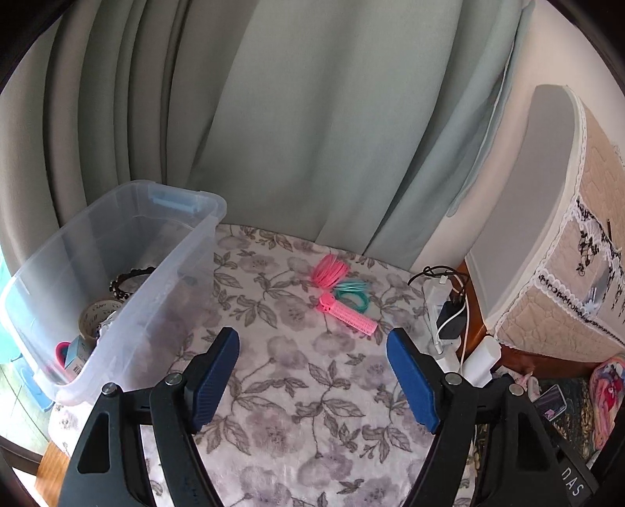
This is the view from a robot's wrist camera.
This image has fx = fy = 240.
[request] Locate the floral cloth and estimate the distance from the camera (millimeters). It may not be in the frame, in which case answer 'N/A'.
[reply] (313, 410), 253 millimetres
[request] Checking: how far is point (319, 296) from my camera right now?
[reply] About 401 millimetres.
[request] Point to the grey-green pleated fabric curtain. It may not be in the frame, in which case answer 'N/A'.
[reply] (313, 129)
